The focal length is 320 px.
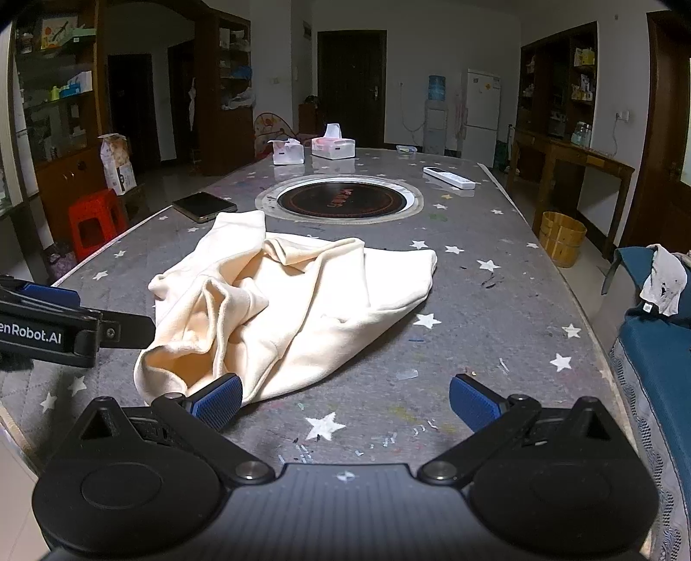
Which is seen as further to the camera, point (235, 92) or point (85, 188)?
point (235, 92)

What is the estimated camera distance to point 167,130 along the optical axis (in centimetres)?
387.8

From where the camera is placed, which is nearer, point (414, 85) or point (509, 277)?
point (509, 277)

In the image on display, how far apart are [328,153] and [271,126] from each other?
360.8cm

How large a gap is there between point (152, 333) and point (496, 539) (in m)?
0.18

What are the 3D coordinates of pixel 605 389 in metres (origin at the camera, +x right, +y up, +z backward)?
(0.225, -0.079, -0.201)

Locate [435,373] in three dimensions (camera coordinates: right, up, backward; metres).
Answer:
(0.067, -0.056, -0.230)

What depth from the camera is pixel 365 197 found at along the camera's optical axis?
583 mm

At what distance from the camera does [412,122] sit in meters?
4.25

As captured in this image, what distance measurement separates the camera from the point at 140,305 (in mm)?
293

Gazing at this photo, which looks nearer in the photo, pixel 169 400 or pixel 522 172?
pixel 169 400

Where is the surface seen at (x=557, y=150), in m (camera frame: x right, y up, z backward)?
(1.382, 0.962, -1.590)

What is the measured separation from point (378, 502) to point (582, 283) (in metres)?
2.16

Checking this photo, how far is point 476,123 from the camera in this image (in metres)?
3.71

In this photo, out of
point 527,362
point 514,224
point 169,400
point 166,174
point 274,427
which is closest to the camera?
point 169,400

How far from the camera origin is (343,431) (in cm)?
19.1

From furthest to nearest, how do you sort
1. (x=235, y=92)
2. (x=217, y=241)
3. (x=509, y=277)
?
(x=235, y=92)
(x=217, y=241)
(x=509, y=277)

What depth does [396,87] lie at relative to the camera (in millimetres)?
3996

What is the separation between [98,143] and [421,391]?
2.54m

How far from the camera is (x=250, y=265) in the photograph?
32.6 centimetres

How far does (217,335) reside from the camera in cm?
18.3

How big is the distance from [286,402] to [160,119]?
5360mm

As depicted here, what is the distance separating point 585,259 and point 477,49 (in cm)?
365.9
